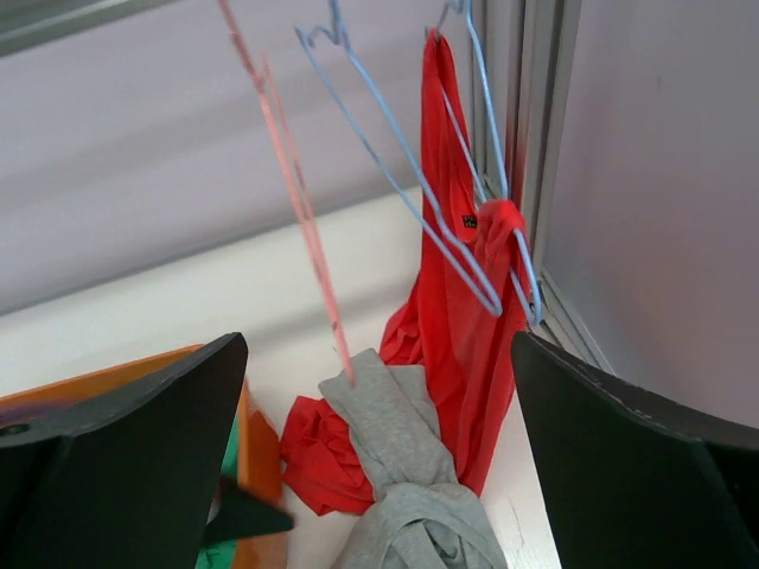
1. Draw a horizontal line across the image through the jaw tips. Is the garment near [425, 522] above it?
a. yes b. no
b.
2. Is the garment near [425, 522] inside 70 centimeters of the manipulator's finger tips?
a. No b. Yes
b.
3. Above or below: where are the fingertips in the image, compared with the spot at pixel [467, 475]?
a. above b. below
a.
